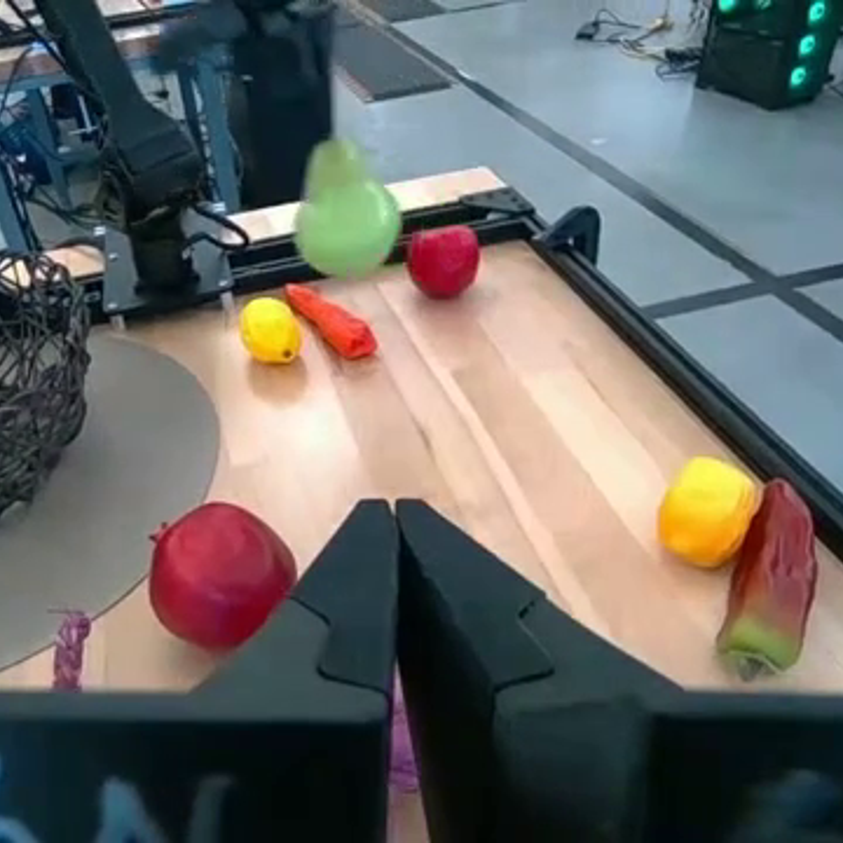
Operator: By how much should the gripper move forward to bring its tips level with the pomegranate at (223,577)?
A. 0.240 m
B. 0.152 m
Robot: A.
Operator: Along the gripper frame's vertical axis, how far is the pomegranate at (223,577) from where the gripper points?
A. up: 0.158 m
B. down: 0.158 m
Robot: B.
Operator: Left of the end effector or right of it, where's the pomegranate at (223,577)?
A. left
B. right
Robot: A.
